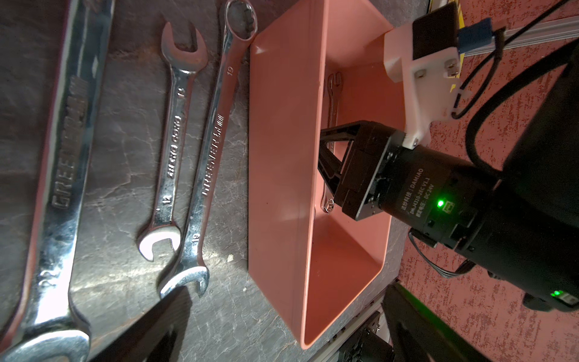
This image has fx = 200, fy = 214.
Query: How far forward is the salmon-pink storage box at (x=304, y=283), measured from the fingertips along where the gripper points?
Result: 33 mm.
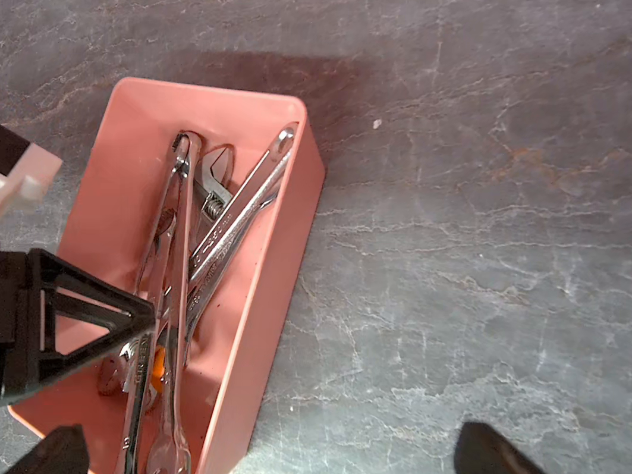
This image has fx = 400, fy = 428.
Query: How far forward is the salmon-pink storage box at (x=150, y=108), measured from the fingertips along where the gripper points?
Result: 255 mm.
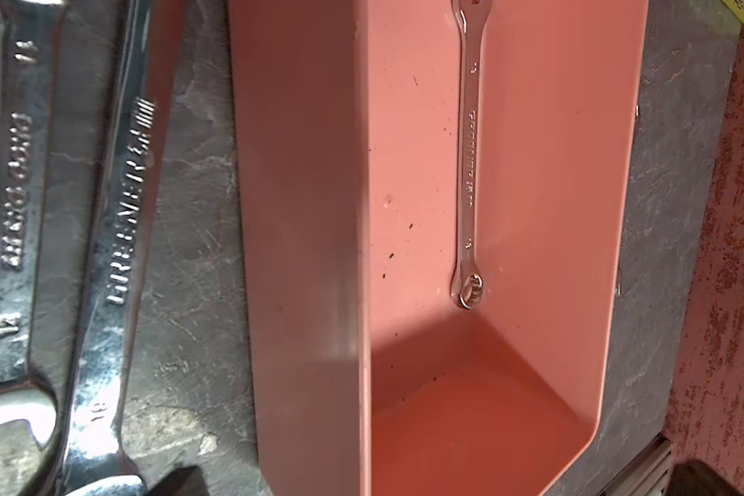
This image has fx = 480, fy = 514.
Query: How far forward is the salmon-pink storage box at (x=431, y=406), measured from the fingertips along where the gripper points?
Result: 129 mm.
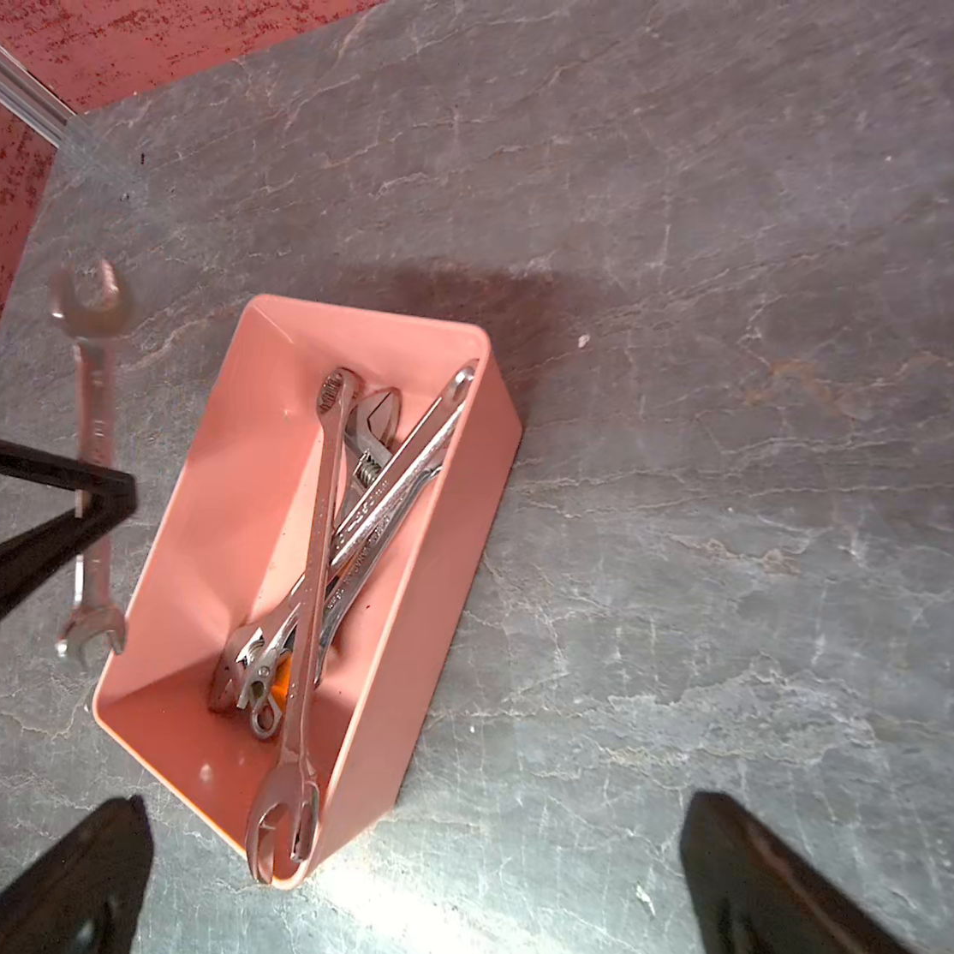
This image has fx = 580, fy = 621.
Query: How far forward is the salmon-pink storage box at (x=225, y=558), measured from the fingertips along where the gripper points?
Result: 240 mm.
